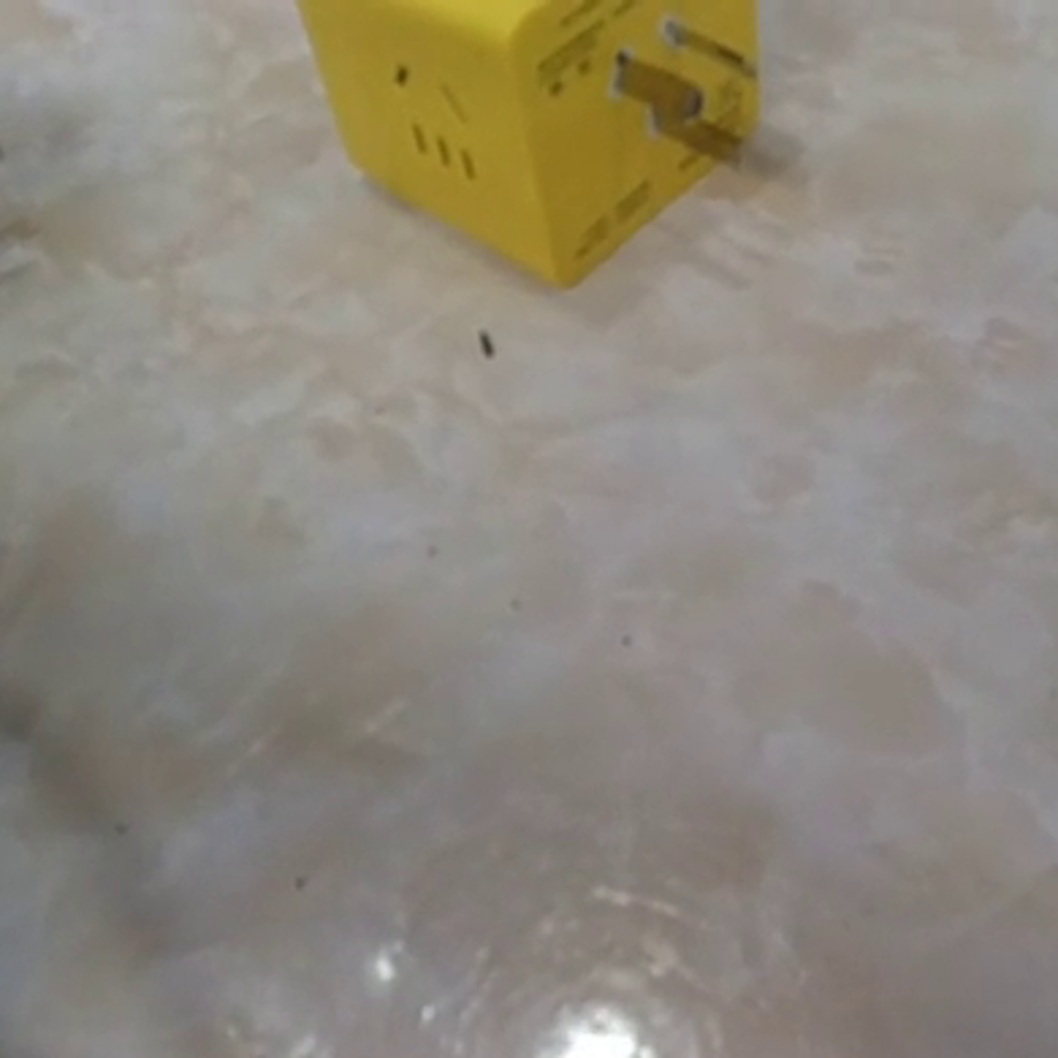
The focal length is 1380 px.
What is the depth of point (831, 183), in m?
0.26
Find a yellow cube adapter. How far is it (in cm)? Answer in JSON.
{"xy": [541, 123], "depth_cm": 21.4}
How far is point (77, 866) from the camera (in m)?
0.20
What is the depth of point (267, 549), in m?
0.22
